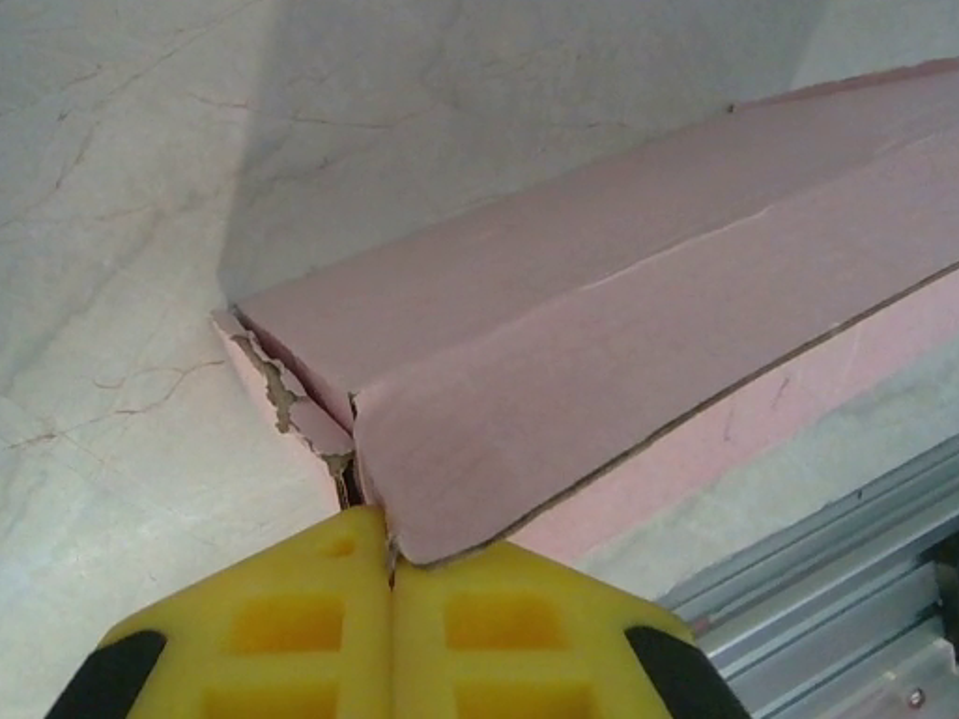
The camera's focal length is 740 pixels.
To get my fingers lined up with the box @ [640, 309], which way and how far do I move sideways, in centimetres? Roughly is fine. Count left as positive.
-4
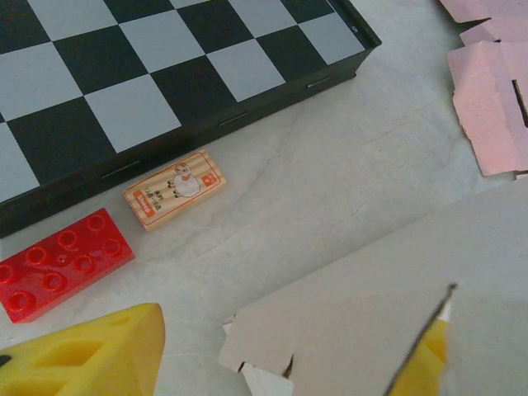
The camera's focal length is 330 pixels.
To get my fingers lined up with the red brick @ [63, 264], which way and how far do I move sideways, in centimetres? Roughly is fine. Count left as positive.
10
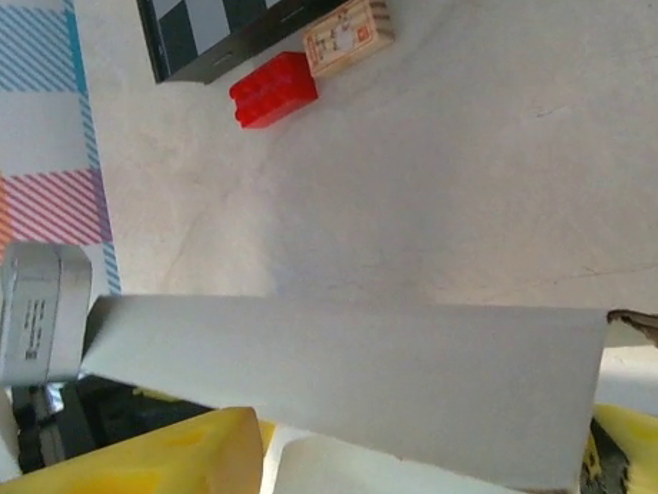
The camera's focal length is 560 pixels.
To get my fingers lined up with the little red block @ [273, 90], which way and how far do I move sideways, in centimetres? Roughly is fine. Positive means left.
9
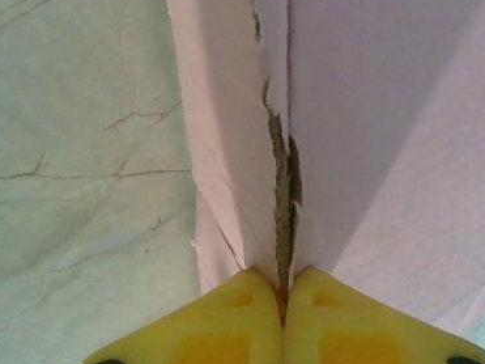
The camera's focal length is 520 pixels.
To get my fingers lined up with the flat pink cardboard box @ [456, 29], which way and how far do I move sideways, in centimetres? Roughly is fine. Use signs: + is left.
-4
